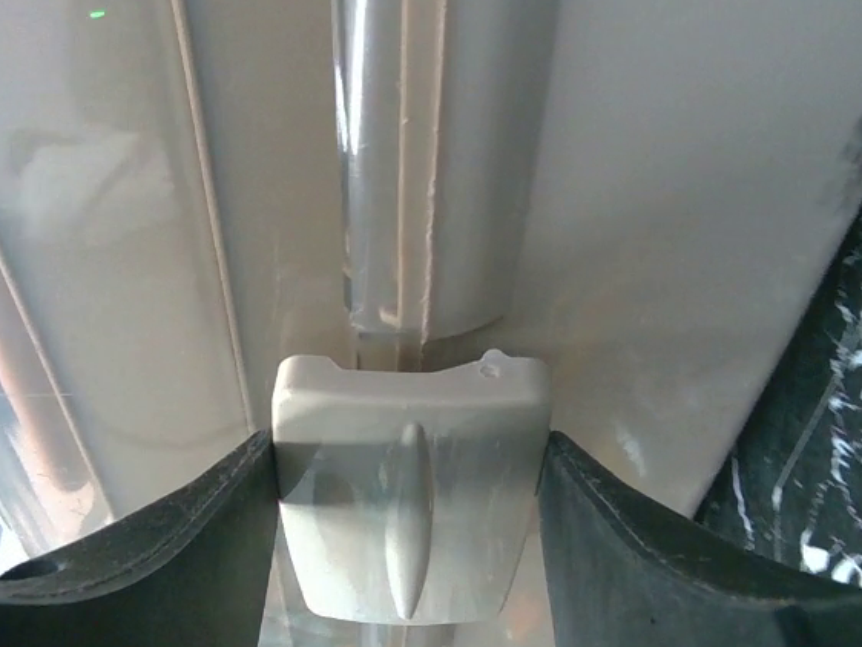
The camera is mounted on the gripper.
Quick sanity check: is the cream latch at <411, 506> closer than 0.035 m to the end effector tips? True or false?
true
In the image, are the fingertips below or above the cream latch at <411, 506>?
above
